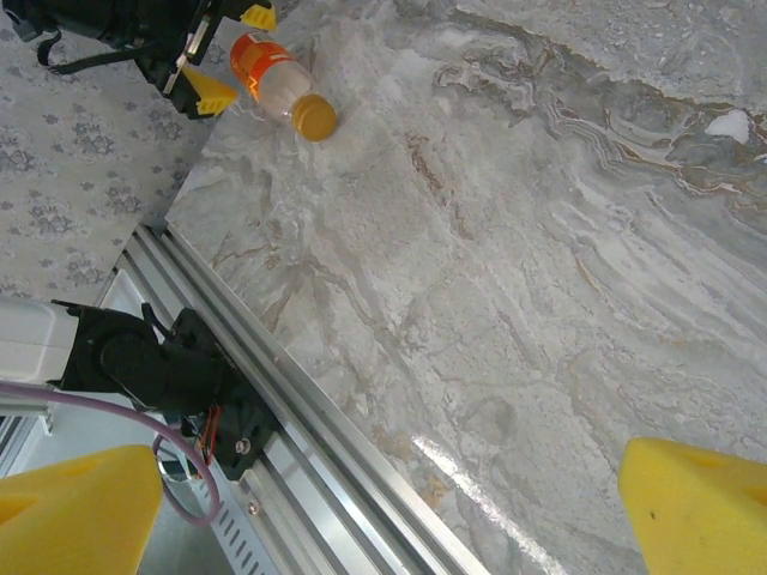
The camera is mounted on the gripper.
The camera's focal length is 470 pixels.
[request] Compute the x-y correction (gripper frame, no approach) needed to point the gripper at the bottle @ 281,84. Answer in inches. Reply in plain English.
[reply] The in-plane displacement from the gripper axis to the bottle @ 281,84 amounts to 3.9 in left and 2.3 in up.
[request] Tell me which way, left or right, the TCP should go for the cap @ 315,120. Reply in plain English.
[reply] Relative to my fingers, the cap @ 315,120 is on my left.
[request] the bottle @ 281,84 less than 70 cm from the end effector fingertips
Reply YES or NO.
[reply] YES
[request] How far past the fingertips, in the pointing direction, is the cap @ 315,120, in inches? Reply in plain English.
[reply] Along the gripper's pointing direction, the cap @ 315,120 lies ahead of the fingertips by 15.2 in.
